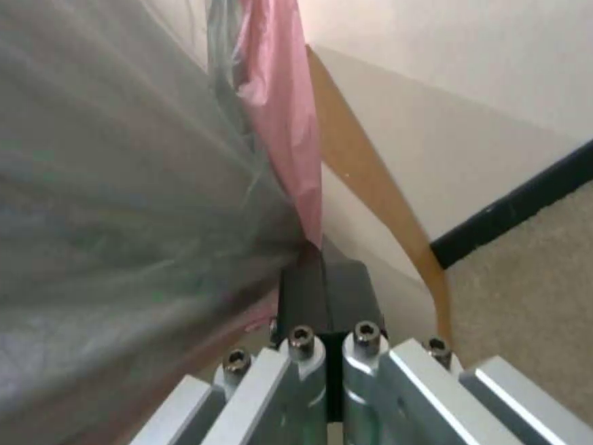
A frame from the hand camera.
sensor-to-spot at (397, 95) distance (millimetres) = 605
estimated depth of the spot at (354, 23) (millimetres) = 578
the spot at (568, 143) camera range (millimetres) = 556
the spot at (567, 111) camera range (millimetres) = 538
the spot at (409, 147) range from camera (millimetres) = 635
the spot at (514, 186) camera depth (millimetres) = 609
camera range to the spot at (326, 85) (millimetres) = 589
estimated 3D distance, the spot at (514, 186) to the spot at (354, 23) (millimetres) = 368
